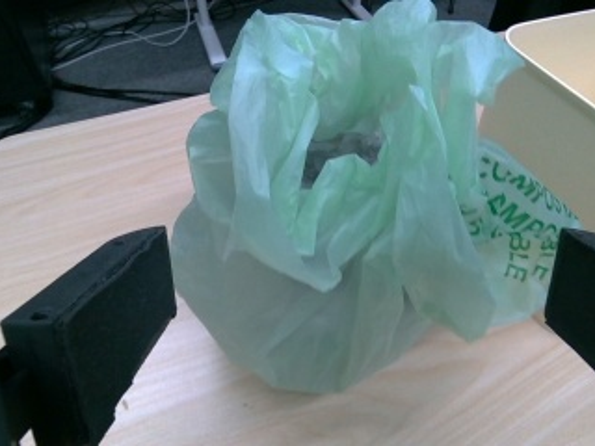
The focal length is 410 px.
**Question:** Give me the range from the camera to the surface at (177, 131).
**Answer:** 1.3 ft

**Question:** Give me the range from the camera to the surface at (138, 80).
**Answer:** 5.4 ft

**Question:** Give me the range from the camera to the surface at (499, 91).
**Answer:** 0.8 ft

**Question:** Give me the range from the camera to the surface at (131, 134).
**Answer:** 1.3 ft

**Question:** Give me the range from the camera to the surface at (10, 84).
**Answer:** 4.5 ft

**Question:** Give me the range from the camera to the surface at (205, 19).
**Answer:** 6.0 ft

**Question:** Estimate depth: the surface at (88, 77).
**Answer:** 5.5 ft

